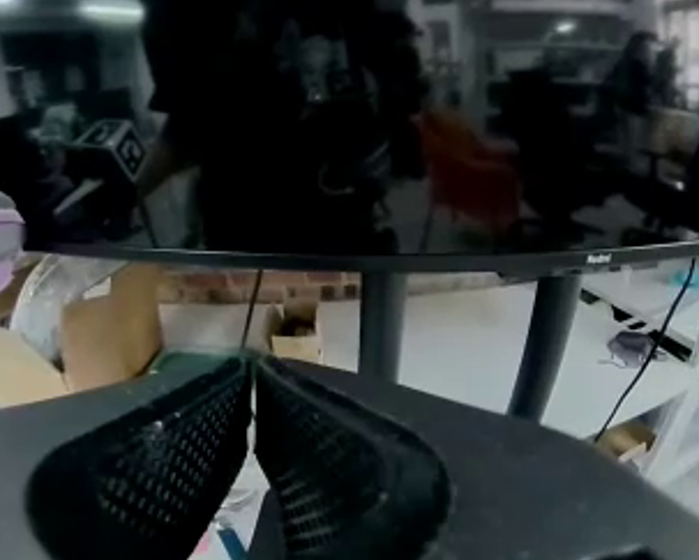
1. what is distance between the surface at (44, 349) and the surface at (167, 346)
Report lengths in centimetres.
Around 42.7 centimetres.
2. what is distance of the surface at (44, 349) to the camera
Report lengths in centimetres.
Around 40.0 centimetres.
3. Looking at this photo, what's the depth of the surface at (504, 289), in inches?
Around 50.2 inches.
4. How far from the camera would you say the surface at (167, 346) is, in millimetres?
Around 823 millimetres.
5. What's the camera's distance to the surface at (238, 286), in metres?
Around 1.105 metres.
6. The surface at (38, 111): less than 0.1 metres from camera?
No.
